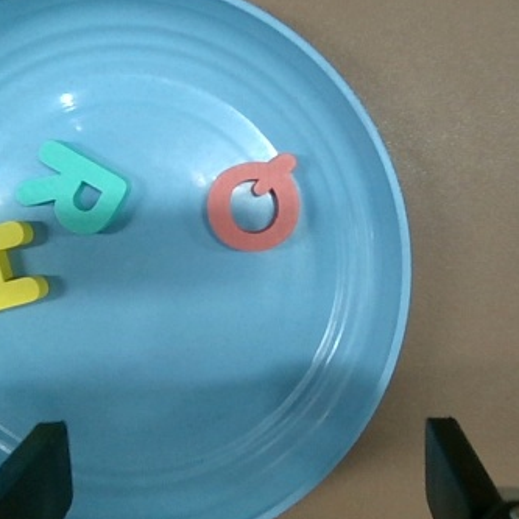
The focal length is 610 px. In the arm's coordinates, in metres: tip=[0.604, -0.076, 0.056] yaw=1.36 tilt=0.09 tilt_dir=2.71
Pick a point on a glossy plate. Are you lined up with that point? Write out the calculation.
Glossy plate: at (301, 440)
Where the gripper would land: (254, 368)
Offset right in the image ≈ 0.017 m
Offset up in the image ≈ -0.023 m
Image right, in the arm's axes = (cos(yaw), sin(yaw)) = (cos(1.36), sin(1.36)) = (0.209, 0.978)
Image up, in the arm's axes = (-sin(yaw), cos(yaw)) = (-0.978, 0.209)
Move = offset right × image right + offset up × image up = 0.017 × (0.209, 0.978) + (-0.023) × (-0.978, 0.209) = (0.026, 0.012) m
Goal = tip + move = (0.604, -0.076) + (0.026, 0.012) = (0.630, -0.064) m
Distance to move = √(0.026² + 0.012²) = 0.029 m
Lined up (within 0.02 m)? 0.029 ≥ 0.02, so no
